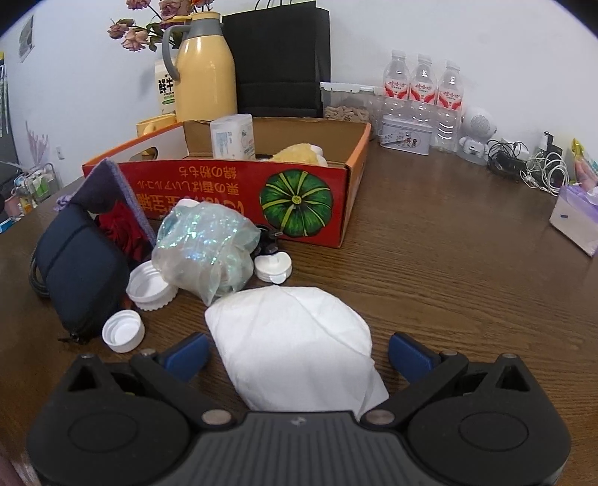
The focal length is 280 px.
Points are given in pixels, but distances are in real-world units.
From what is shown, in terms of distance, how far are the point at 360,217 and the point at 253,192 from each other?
11.7 cm

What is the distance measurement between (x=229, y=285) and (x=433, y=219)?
0.236 metres

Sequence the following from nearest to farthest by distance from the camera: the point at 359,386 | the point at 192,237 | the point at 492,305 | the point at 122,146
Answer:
the point at 359,386 → the point at 192,237 → the point at 492,305 → the point at 122,146

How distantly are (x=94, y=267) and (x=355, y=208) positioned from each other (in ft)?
0.833

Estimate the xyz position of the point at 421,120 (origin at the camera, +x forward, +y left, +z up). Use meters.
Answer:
(0.517, -0.272, 0.333)

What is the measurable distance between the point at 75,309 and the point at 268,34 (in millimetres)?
648

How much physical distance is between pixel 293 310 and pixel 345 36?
0.690 meters

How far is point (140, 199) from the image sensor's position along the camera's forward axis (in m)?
0.261

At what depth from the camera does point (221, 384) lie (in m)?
0.140

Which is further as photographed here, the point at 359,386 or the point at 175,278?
the point at 175,278

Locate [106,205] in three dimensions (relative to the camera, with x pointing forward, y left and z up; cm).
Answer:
(21.3, 18.3, 6.1)

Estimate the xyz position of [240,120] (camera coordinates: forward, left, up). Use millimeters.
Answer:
(311, 75, 188)

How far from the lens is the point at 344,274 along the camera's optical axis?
210 millimetres

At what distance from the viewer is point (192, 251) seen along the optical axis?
5.94 inches

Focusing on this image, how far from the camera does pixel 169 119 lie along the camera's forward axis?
19.84 inches

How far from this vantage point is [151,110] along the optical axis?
79.0cm

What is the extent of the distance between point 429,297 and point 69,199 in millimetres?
327

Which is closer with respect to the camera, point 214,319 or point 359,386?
point 359,386

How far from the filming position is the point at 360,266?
0.715 feet

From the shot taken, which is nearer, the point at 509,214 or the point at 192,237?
the point at 192,237

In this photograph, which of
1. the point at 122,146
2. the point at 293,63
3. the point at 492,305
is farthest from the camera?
the point at 293,63

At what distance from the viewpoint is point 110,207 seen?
8.50 inches

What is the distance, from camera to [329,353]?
139 mm
